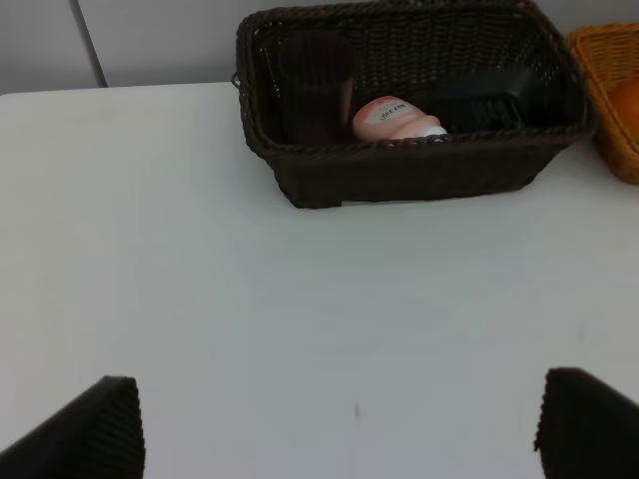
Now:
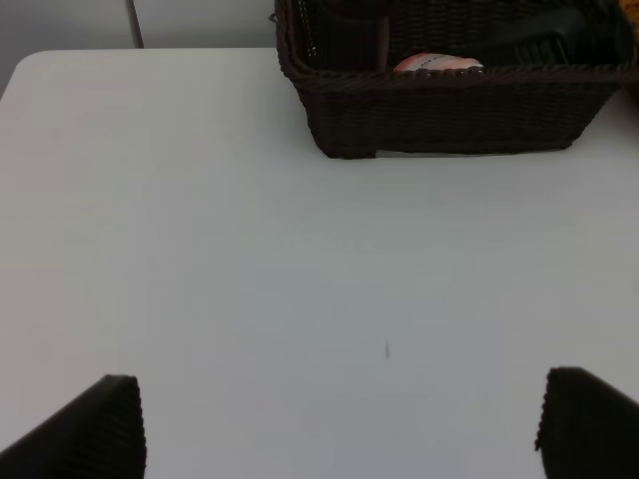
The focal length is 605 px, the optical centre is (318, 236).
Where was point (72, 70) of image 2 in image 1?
[35, 117]
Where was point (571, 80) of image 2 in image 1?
[523, 145]
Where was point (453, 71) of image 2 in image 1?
[412, 140]
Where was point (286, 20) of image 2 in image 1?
[248, 83]
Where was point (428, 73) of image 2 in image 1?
[388, 143]
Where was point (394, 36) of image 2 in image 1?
[356, 73]
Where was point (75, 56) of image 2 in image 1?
[37, 100]
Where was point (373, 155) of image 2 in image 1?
[339, 204]
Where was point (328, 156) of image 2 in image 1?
[296, 206]
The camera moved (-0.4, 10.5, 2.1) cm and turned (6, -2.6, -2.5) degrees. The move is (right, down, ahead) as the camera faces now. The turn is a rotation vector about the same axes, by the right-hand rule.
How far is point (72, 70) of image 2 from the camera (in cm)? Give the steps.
Match in image 1: (35, 117)
Lens distortion: small
Corrected for the turn = (35, 117) rotated by (-6, 2.6, 2.5) degrees = (76, 172)
Parallax in y = 172 - 70 = 102 px
Pixels from centre = 172 - 236 = -64 px
Depth = (focal length * move down - pixels from centre * move ahead) / parallax = (605 * 10.5 - (-64) * 2.1) / 102 = (6352.5 - (-134.4)) / 102 = 6486.9 / 102 = 63.6 cm
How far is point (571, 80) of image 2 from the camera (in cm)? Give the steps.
Match in image 1: (523, 145)
Lens distortion: small
Corrected for the turn = (523, 145) rotated by (-6, 2.6, 2.5) degrees = (554, 218)
Parallax in y = 218 - 80 = 138 px
Pixels from centre = 218 - 236 = -18 px
Depth = (focal length * move down - pixels from centre * move ahead) / parallax = (605 * 10.5 - (-18) * 2.1) / 138 = (6352.5 - (-37.8)) / 138 = 6390.3 / 138 = 46.3 cm
